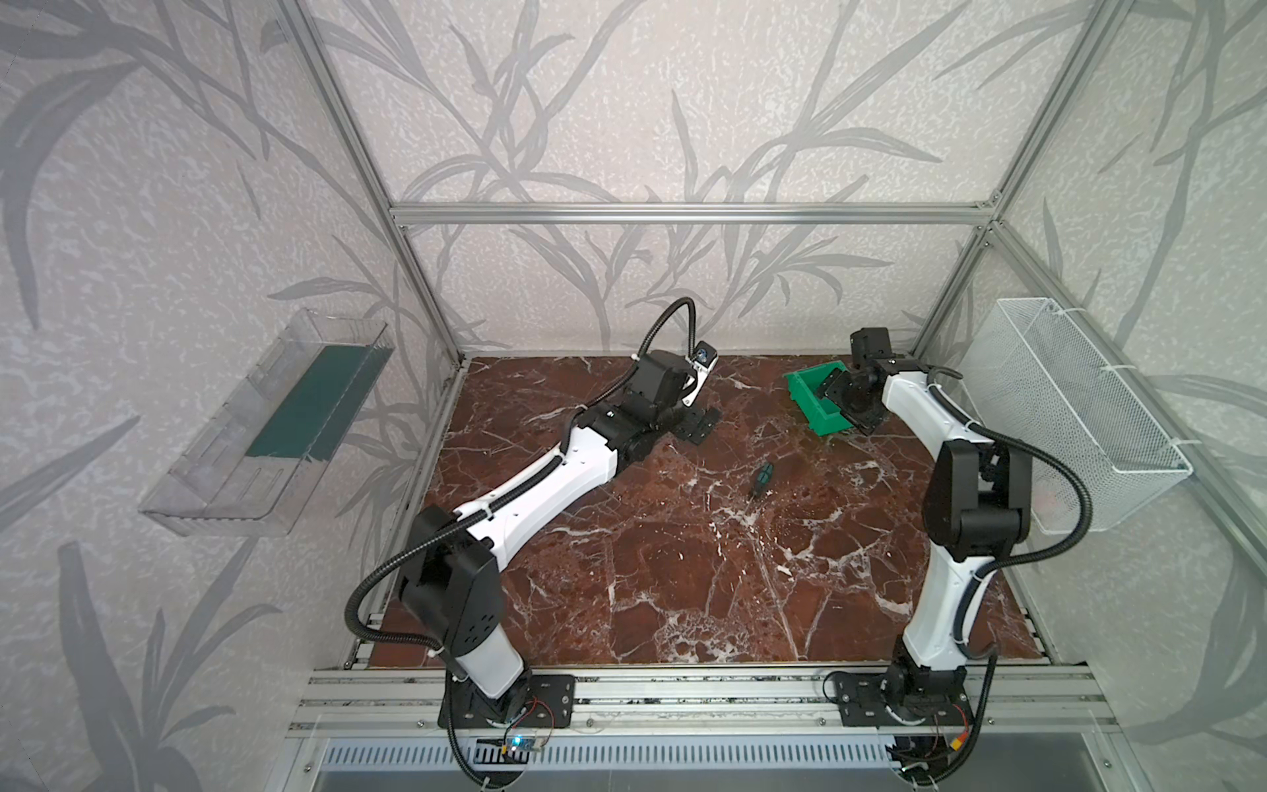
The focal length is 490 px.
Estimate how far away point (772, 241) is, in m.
1.046
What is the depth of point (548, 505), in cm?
50.8
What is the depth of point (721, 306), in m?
1.180
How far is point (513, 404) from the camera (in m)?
1.140
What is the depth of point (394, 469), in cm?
101.7
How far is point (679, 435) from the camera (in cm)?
75.5
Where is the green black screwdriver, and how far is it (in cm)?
(767, 473), 99.7 cm
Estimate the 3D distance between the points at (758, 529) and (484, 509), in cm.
61.2
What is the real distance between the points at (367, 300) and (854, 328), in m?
1.093
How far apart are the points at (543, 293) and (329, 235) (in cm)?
42.0
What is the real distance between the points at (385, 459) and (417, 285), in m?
0.380
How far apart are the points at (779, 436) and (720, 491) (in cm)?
19.6
